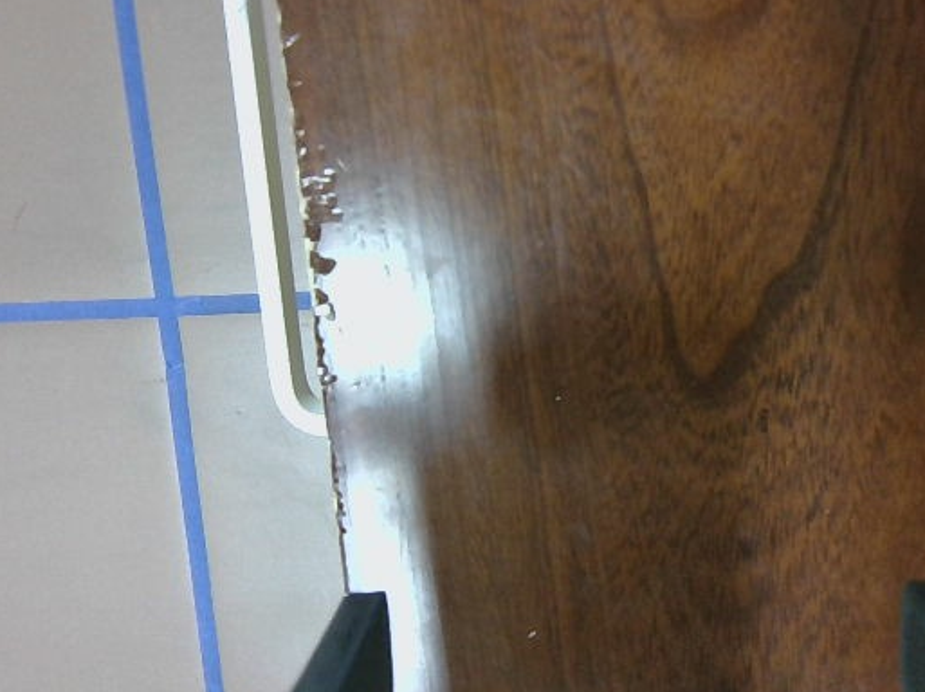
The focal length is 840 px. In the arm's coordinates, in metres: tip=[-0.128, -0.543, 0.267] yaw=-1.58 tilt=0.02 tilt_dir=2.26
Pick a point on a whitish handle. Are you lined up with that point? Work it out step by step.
Whitish handle: at (264, 193)
Going straight down, the gripper lands at: (624, 478)
Error right in the picture ≈ -0.126 m
Error up in the picture ≈ 0.082 m
Picture right, in the arm's axes = (cos(yaw), sin(yaw)) = (cos(-1.58), sin(-1.58)) = (-0.009, -1.000)
Picture up, in the arm's axes = (-sin(yaw), cos(yaw)) = (1.000, -0.009)
Move = error right × picture right + error up × picture up = -0.126 × (-0.009, -1.000) + 0.082 × (1.000, -0.009) = (0.083, 0.125) m
Goal = tip + move = (-0.128, -0.543) + (0.083, 0.125) = (-0.045, -0.418) m
Length of the move = √(0.083² + 0.125²) = 0.150 m
Lined up (within 0.02 m)? 0.150 ≥ 0.02, so no
